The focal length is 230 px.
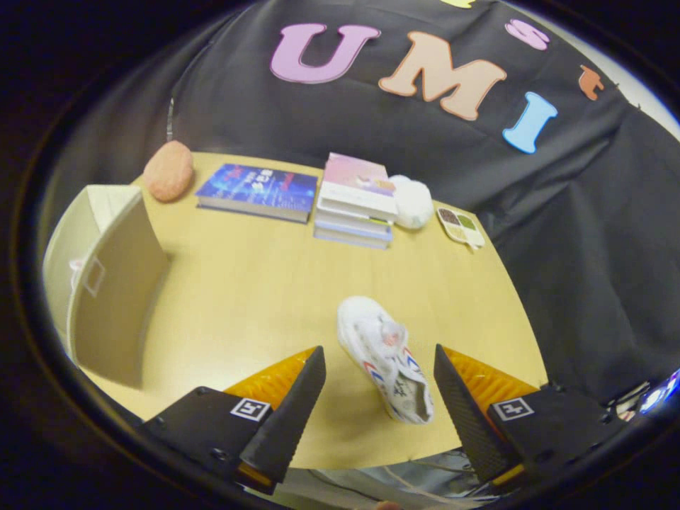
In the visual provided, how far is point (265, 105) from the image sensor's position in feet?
1.84

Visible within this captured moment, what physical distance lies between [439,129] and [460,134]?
0.08 m

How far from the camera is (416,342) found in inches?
13.67

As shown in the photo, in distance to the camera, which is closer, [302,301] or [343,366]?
[343,366]

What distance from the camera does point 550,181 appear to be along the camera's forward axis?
2.139 feet

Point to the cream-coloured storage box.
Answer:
(82, 277)

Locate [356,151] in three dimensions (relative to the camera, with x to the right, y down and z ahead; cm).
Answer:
(3.9, -39.0, 69.9)

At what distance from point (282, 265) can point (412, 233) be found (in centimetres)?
35.1

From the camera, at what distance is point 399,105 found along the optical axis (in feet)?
1.81

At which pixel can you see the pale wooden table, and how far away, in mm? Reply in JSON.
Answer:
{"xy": [248, 283], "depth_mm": 360}

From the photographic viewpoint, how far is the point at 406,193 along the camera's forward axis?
501mm

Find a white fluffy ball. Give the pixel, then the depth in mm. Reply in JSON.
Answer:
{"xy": [411, 202], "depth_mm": 500}

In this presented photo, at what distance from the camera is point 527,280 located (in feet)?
2.94

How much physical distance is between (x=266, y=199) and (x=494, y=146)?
0.77 meters

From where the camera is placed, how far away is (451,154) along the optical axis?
2.183 ft

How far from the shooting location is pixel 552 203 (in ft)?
2.41

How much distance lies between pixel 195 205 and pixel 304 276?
323 mm

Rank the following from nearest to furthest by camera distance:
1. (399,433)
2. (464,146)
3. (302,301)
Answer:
(399,433)
(302,301)
(464,146)

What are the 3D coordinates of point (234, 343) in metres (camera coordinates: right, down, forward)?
(-0.154, 0.136, 0.282)

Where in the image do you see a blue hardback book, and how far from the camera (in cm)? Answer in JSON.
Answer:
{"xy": [258, 191], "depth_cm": 47.0}

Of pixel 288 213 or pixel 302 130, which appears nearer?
pixel 288 213
